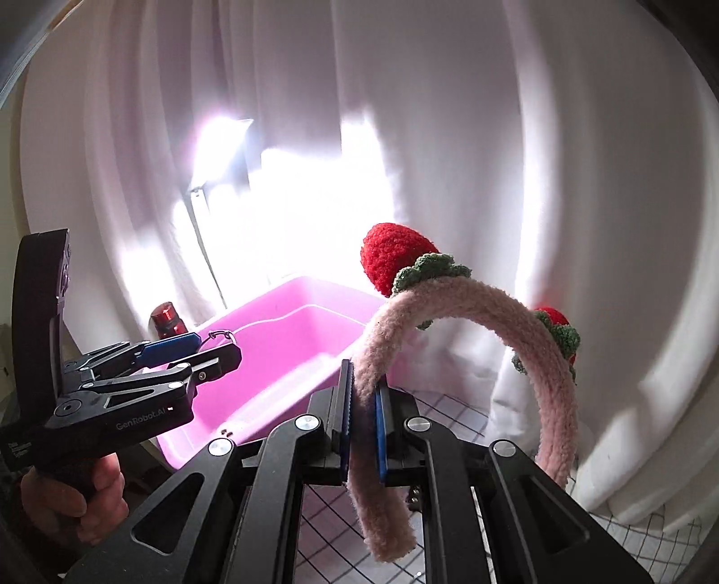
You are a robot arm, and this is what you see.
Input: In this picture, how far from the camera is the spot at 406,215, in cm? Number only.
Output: 30.8
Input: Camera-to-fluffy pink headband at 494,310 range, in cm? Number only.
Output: 11.6
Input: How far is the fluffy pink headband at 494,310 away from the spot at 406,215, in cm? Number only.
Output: 22.1
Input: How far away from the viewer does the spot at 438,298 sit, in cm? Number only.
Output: 11.7
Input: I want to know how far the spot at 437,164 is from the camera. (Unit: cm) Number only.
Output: 27.8
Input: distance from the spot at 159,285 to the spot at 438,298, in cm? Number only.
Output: 70.6
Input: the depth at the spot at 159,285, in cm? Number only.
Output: 56.4
